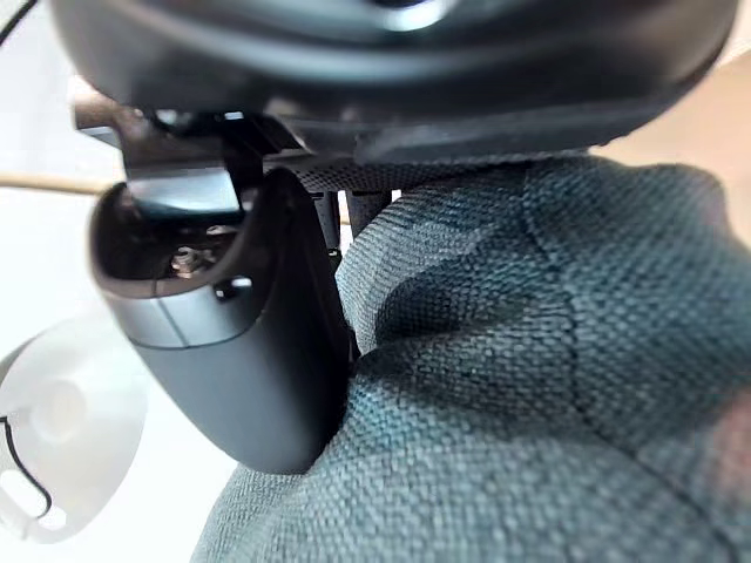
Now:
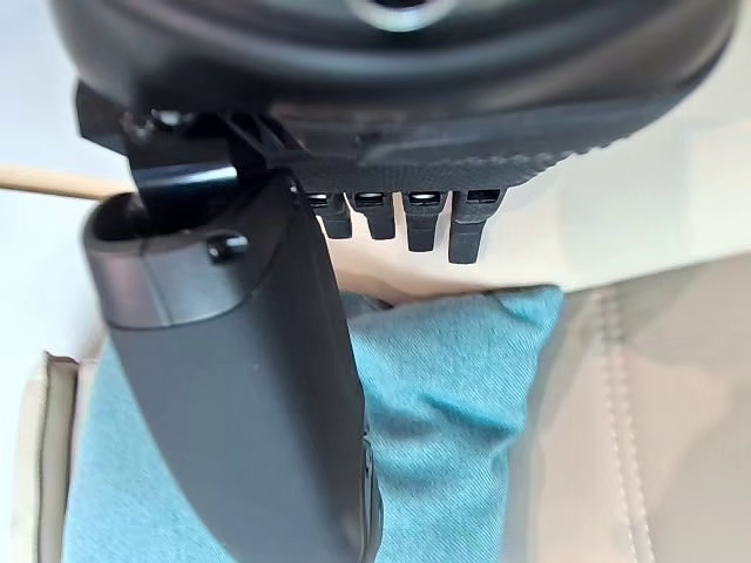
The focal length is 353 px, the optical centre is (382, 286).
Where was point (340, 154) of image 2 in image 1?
on the gripper
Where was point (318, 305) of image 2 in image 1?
on the gripper
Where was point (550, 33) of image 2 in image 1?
on the gripper
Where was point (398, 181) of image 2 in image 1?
on the gripper
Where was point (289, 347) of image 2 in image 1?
on the gripper
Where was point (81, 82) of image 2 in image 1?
on the gripper
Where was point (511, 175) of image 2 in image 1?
on the gripper
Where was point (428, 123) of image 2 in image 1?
on the gripper
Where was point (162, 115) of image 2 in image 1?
on the gripper
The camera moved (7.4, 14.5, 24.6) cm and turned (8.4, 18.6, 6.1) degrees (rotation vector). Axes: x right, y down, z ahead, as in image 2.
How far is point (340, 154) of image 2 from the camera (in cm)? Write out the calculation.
Match in image 1: it moves with the camera, so can't triangulate
Estimated depth ≈ 5.8 cm
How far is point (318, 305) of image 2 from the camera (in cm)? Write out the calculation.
Match in image 1: it moves with the camera, so can't triangulate
Estimated depth ≈ 6.3 cm
